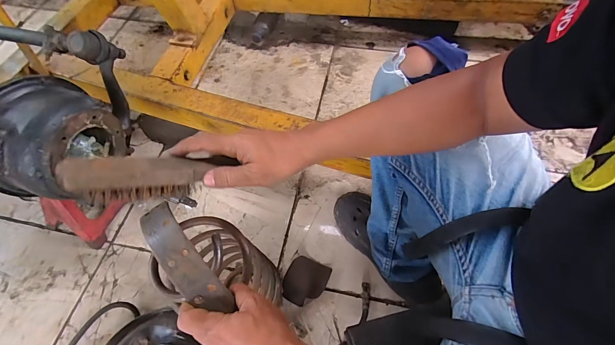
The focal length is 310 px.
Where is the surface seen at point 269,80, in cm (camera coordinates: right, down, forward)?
(-12.4, -30.1, 100.2)

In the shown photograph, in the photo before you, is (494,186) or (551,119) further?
(494,186)

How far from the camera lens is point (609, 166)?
0.206 metres

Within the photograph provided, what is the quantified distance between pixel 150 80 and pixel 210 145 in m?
0.547

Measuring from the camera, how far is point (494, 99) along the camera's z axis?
300mm

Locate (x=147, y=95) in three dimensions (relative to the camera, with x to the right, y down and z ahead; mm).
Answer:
(-388, -187, 738)

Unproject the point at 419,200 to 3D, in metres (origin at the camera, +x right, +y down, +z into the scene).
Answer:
(0.156, 0.039, 0.426)

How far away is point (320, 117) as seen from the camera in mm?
924

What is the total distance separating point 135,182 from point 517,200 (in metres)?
0.442

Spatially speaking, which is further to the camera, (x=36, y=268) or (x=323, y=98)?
(x=323, y=98)

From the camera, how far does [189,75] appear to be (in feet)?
2.733

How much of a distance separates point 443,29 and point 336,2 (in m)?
0.398

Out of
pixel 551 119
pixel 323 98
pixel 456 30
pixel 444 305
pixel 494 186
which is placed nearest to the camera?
pixel 551 119

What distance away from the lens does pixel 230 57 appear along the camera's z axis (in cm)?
105.0

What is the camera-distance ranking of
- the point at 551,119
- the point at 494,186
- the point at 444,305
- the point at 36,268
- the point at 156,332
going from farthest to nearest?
the point at 36,268, the point at 156,332, the point at 444,305, the point at 494,186, the point at 551,119

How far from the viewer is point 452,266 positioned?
404mm

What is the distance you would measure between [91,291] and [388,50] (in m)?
1.104

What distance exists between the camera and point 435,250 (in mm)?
410

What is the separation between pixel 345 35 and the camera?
1115 millimetres

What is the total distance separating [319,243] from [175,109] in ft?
1.547

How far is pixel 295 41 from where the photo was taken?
3.564 feet

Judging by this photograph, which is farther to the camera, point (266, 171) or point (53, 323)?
point (53, 323)

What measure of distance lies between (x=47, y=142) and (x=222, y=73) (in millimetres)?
676
